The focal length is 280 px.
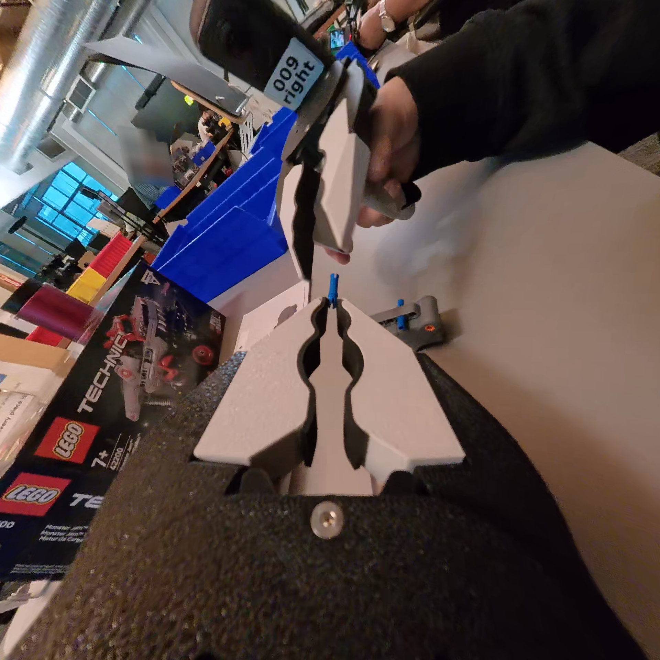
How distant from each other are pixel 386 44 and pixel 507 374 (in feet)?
3.63

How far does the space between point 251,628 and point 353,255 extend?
32.1cm

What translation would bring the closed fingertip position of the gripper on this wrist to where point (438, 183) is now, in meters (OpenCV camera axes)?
(0.120, -0.147, 0.152)

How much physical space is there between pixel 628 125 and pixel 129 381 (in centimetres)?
47.7

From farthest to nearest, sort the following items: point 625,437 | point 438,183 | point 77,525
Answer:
point 438,183 > point 77,525 > point 625,437

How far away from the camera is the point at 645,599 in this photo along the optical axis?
101 millimetres

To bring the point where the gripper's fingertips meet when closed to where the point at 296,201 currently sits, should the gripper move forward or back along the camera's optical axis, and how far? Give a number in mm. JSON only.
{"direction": "forward", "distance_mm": 28}

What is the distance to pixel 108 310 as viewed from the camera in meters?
0.29

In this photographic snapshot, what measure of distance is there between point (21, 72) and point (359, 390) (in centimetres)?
677.0

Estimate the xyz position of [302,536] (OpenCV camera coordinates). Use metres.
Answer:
(-0.005, 0.036, 0.048)

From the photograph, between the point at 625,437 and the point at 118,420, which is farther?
the point at 118,420

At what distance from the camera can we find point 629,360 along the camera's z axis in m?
0.14

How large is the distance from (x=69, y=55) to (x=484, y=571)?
6.93 metres

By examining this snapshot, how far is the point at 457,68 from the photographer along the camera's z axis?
8.04 inches

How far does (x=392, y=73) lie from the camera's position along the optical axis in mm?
215

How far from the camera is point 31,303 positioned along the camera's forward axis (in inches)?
15.40

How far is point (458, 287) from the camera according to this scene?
0.717 feet

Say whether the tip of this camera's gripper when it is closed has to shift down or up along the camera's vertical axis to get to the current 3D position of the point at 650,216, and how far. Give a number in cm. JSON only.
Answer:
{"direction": "up", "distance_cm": 5.4}

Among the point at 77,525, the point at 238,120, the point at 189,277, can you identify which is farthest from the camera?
the point at 238,120

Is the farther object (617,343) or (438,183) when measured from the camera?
(438,183)

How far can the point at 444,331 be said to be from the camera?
20.7 centimetres

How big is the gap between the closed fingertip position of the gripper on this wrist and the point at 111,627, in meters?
0.13

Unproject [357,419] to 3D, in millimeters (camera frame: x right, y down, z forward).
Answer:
(7, 24, 73)

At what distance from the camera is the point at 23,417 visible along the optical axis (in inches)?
9.75

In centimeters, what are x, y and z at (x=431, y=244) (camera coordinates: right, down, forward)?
(9.6, -8.1, 26.3)

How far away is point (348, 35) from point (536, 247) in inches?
69.89

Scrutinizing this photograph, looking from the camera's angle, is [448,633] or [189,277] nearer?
[448,633]
